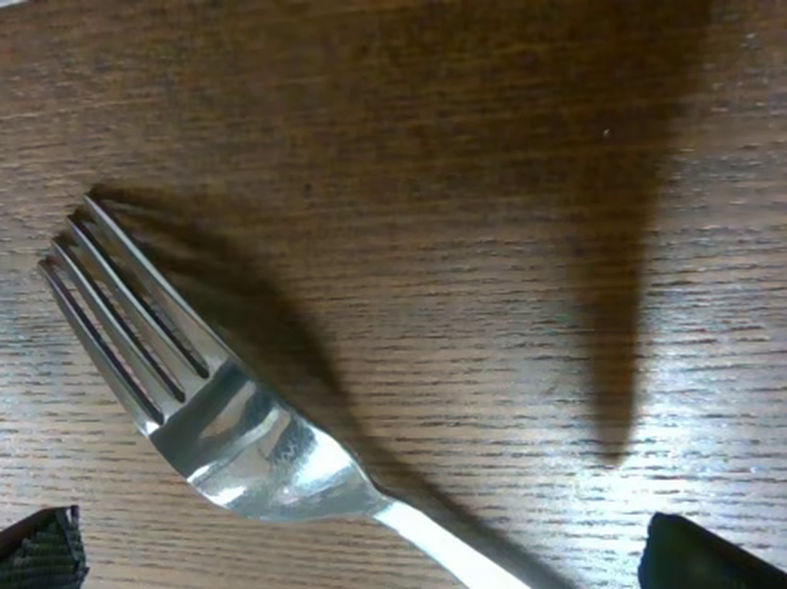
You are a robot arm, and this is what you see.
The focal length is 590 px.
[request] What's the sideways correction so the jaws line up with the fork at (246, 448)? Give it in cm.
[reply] Left by 1.9 cm
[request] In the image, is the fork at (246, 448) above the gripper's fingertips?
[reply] Yes
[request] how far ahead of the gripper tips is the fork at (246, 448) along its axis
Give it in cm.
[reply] 1.4 cm
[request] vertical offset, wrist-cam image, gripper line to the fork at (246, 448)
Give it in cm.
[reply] Up by 0.8 cm
